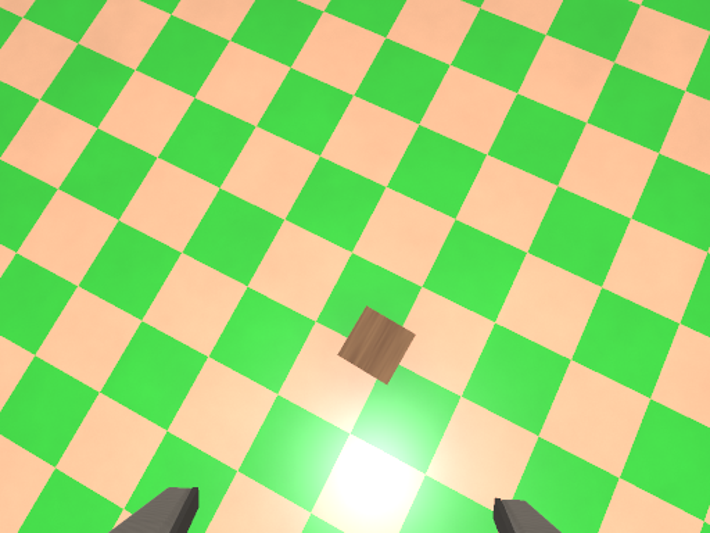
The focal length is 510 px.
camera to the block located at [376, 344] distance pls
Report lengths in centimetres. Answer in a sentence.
In this image, the depth of the block located at [376, 344] is roughly 29.9 cm.

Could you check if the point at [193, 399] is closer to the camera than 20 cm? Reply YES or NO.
NO

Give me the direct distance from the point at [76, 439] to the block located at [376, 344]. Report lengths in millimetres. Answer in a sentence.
The segment joining the point at [76, 439] and the block located at [376, 344] has a length of 202 mm.

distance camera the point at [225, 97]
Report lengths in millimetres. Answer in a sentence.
In this image, the depth of the point at [225, 97] is roughly 374 mm.

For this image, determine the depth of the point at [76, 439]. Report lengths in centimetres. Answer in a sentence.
In this image, the depth of the point at [76, 439] is roughly 32.7 cm.

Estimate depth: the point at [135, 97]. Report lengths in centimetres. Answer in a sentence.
The z-distance from the camera to the point at [135, 97] is 37.7 cm.

